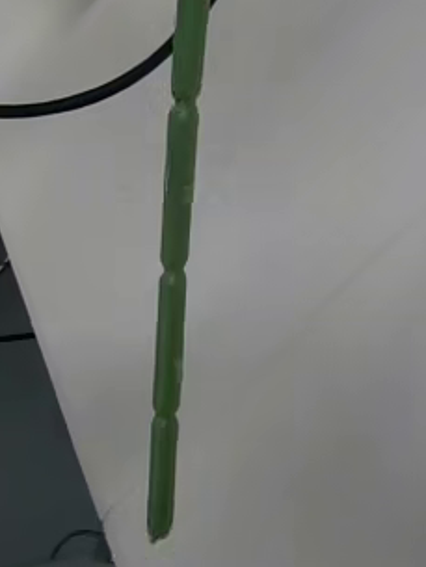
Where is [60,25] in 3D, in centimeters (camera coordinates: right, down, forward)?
(-14.4, -24.5, 66.1)

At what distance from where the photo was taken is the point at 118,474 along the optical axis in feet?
1.542

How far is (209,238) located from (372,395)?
0.149m

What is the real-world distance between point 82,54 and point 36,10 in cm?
12.2

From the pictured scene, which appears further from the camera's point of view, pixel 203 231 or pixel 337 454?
pixel 203 231

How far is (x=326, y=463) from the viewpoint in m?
0.383

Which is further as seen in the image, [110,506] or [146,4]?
[146,4]

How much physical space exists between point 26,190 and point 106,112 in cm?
10.6

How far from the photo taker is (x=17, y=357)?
6.061 ft

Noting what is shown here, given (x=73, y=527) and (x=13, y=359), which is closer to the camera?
(x=73, y=527)

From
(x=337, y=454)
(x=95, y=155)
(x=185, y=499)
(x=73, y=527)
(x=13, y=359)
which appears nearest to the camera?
(x=337, y=454)

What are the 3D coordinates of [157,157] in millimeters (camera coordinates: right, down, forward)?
(-40, -92, 523)

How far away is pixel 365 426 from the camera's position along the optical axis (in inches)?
14.76

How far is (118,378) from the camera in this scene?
49.2 centimetres

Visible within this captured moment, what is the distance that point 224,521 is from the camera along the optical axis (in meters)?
0.412

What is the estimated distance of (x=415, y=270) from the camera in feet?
1.238

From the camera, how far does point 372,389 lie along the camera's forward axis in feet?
1.236

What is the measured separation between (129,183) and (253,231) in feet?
0.423

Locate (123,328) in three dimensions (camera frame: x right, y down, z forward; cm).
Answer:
(-6.1, 3.0, 50.0)

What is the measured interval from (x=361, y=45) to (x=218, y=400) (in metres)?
0.226

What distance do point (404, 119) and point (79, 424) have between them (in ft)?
0.945

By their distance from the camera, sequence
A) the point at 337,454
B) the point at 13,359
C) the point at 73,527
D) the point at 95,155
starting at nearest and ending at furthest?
the point at 337,454 → the point at 95,155 → the point at 73,527 → the point at 13,359

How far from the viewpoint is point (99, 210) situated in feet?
1.804
